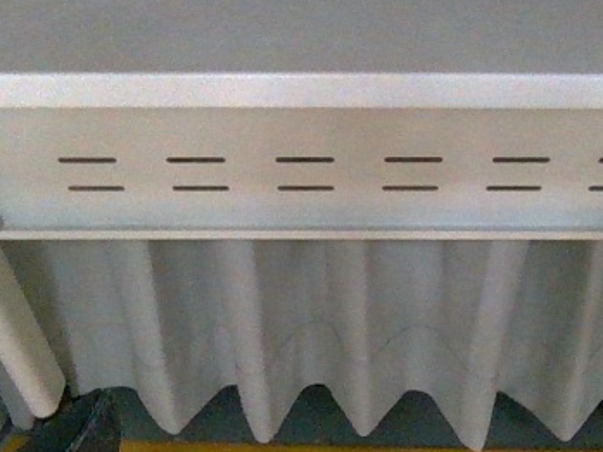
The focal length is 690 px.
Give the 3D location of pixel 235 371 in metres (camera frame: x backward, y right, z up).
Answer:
(-0.800, -0.076, -0.170)

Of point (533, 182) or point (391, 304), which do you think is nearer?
point (533, 182)

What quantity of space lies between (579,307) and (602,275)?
0.044 meters

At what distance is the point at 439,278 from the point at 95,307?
37.0cm

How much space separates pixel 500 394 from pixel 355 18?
1.794 ft

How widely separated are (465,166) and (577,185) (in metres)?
0.096

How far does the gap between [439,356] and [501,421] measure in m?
0.133

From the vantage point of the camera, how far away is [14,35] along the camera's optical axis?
43.6cm

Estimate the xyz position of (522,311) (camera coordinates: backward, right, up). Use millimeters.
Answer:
(-761, 248, -96)

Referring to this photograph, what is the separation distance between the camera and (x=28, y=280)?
727 mm

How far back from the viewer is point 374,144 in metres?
0.538

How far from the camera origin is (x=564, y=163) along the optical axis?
1.771 ft

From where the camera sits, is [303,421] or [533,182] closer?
[533,182]

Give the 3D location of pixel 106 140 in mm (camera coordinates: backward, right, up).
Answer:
(-531, -148, 65)

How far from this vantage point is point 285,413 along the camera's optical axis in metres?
0.792

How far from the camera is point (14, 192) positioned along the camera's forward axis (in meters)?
0.571

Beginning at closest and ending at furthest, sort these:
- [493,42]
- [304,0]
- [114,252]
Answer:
[493,42], [304,0], [114,252]

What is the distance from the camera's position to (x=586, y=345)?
0.719 m

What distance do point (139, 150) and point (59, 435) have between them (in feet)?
1.549

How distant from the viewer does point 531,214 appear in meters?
0.573

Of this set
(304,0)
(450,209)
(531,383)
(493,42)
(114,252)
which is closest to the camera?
(493,42)

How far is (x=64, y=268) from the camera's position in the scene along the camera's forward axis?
0.724m

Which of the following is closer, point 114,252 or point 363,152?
point 363,152
